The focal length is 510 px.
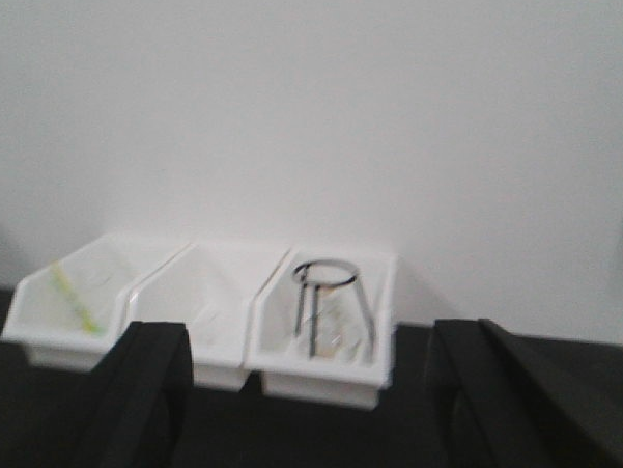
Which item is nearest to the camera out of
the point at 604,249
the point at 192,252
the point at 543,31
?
the point at 543,31

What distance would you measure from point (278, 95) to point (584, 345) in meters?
0.552

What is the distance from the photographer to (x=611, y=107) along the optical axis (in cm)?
63.4

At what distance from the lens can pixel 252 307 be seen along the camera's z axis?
1.989 ft

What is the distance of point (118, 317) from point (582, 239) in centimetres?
60.2

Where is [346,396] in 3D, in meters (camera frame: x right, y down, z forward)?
(0.040, 0.184, 0.589)

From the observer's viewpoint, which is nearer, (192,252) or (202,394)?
(202,394)

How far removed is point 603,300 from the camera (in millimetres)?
709

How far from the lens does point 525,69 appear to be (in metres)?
0.640

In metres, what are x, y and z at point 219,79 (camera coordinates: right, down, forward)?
(-0.130, -0.219, 0.722)

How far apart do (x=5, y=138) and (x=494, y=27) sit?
74.8cm

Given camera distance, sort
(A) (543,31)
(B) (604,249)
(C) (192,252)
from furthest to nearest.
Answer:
(C) (192,252)
(B) (604,249)
(A) (543,31)

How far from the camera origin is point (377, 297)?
0.684 metres

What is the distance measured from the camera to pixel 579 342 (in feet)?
2.420

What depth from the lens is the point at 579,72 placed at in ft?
2.063

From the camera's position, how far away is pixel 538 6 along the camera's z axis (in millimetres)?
615

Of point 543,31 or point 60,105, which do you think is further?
point 60,105

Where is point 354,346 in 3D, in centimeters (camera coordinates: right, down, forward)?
(5.5, 14.5, 67.3)

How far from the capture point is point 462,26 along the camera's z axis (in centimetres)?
63.8

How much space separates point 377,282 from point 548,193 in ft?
0.832

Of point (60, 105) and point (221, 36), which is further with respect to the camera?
point (60, 105)

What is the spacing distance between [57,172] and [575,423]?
0.883 metres

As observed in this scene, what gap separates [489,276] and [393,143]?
0.233 metres
